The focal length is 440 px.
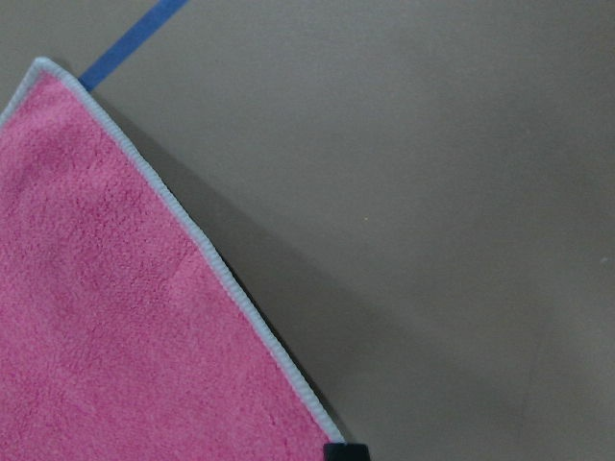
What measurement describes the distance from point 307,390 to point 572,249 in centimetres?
12.5

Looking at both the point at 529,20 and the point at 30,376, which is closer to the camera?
the point at 529,20

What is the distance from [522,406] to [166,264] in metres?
0.168

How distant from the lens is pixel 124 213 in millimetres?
216

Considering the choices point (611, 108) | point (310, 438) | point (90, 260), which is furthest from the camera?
point (90, 260)

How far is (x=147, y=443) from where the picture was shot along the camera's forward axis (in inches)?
8.55

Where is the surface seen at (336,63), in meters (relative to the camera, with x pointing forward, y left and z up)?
(0.194, -0.013, 0.072)

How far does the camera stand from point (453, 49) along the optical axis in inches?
7.18

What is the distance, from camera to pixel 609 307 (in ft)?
0.569

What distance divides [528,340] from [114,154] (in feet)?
0.678

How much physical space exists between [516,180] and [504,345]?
6.8 cm

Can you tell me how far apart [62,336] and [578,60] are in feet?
0.875

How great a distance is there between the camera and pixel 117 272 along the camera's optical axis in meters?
0.217

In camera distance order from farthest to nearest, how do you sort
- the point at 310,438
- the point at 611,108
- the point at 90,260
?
the point at 90,260
the point at 310,438
the point at 611,108

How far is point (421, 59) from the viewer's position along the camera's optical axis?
0.185 m

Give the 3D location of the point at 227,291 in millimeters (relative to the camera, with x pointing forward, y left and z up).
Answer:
(206, 37, -29)

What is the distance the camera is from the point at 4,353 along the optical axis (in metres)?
0.238

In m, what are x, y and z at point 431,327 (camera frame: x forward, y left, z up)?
(0.189, -0.053, -0.042)

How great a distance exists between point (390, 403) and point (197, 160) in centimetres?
14.2

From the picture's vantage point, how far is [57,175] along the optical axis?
22.5 centimetres

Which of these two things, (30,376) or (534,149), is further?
(30,376)

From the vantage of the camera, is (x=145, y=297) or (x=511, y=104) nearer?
(x=511, y=104)

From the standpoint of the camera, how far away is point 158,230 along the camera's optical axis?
0.699 feet
